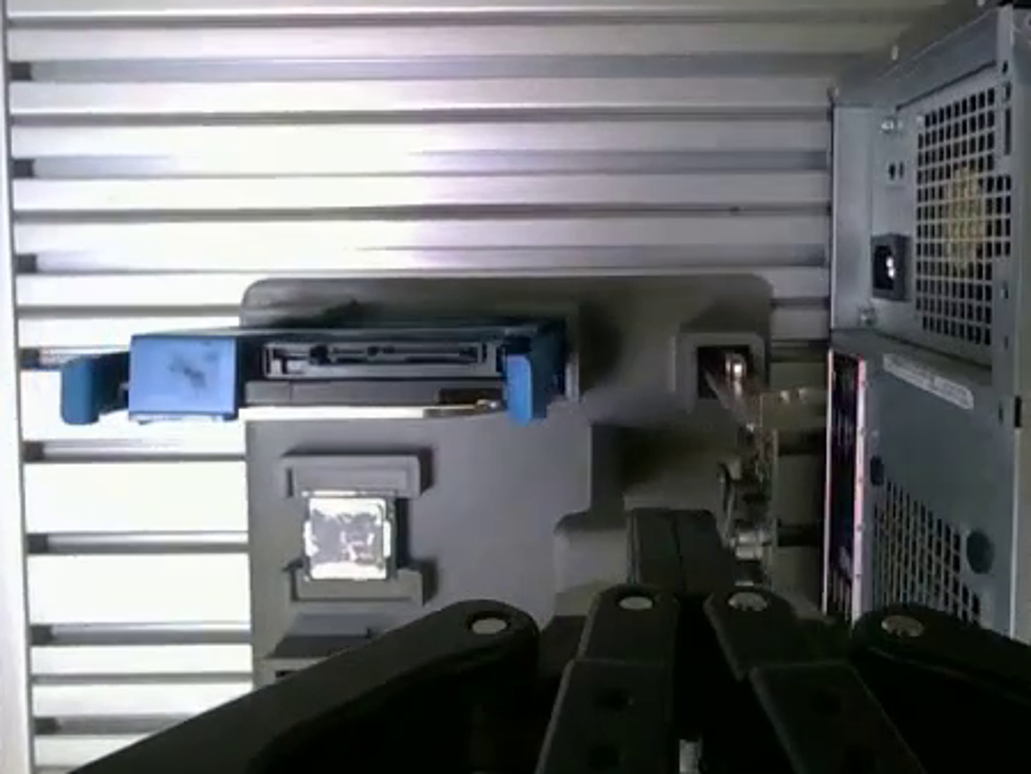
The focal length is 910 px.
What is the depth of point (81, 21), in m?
0.369
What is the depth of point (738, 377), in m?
0.319
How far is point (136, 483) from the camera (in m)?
0.379
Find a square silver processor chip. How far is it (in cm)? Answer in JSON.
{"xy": [347, 527], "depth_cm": 36.1}
